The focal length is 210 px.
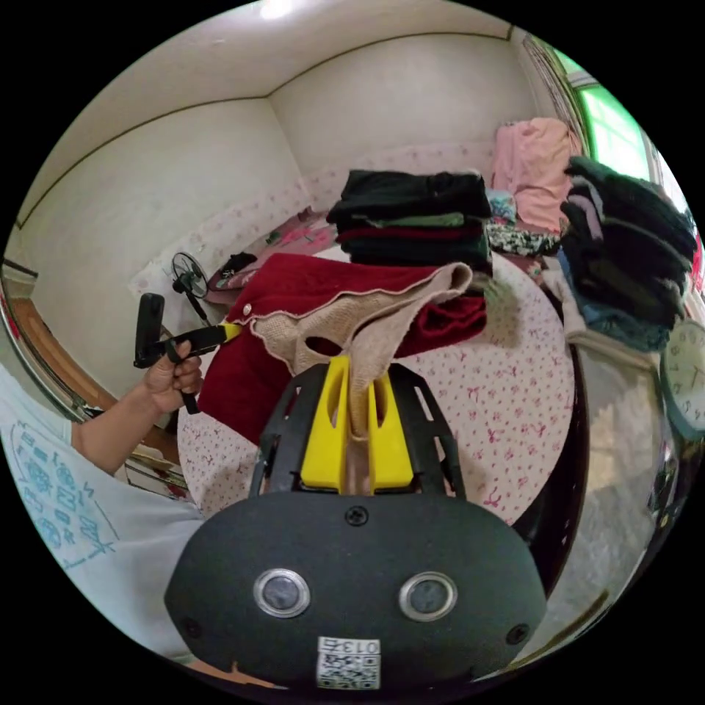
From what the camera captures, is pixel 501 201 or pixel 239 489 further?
pixel 501 201

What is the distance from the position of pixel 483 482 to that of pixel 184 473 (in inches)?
29.31

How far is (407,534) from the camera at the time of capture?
0.040 metres

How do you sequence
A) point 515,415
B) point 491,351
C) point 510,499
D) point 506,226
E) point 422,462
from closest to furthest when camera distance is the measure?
point 422,462 → point 510,499 → point 515,415 → point 491,351 → point 506,226

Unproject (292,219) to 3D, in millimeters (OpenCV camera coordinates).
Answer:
(-851, -1924, 2405)

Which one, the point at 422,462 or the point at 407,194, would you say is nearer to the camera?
the point at 422,462

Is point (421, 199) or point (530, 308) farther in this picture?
point (530, 308)

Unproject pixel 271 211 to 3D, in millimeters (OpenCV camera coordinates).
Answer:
(-1062, -1878, 2133)

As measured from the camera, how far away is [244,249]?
202.2 centimetres

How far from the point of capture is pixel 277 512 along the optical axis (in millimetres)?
45

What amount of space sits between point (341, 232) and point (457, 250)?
0.292 m

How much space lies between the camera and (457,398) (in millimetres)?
366

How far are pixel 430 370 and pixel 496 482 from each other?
25.5cm

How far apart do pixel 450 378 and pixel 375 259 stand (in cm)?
34.5

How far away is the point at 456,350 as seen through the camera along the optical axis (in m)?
0.432

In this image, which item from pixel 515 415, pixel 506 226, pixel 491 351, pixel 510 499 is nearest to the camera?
pixel 510 499

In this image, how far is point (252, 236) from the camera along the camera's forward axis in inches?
80.65

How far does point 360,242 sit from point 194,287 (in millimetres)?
1664

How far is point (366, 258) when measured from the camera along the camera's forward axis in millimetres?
504

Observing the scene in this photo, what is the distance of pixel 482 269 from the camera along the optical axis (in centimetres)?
39.1

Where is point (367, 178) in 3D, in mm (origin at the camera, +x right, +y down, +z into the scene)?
(38, -504, 446)

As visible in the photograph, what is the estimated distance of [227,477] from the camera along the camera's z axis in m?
0.391

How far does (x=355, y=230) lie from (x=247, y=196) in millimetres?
2459
